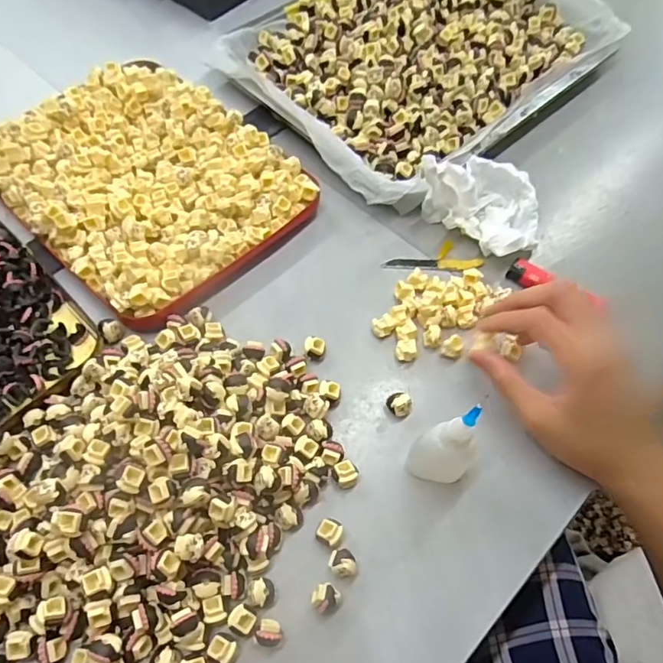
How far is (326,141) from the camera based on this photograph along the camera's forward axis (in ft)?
1.502

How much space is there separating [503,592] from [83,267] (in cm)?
35.6

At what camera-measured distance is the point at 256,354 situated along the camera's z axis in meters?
0.362

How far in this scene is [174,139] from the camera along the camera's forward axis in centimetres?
46.3

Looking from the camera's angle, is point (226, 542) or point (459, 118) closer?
point (226, 542)

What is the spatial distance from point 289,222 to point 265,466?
212 millimetres

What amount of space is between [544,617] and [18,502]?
385 mm

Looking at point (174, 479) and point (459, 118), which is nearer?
point (174, 479)

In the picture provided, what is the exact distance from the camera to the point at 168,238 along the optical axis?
1.349ft

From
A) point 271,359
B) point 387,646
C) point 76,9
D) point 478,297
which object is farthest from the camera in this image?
point 76,9

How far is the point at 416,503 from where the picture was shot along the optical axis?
31.9 centimetres

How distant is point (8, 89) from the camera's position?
1.780 ft

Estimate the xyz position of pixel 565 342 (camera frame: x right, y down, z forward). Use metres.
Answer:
(0.141, 0.009, 0.317)

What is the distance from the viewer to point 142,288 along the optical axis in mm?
355

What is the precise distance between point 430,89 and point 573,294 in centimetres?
27.5

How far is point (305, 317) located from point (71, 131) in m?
0.254

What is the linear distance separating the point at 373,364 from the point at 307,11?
1.273 ft

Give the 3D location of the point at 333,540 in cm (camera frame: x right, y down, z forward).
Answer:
(0.1, 12.6, 29.1)

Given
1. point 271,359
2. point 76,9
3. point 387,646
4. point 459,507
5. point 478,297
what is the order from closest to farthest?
point 387,646, point 459,507, point 271,359, point 478,297, point 76,9

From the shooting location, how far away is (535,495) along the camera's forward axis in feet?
1.075

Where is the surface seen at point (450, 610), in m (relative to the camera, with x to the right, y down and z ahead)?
(0.070, 0.165, 0.282)

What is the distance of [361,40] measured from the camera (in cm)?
52.9

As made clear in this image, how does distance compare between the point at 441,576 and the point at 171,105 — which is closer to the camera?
the point at 441,576
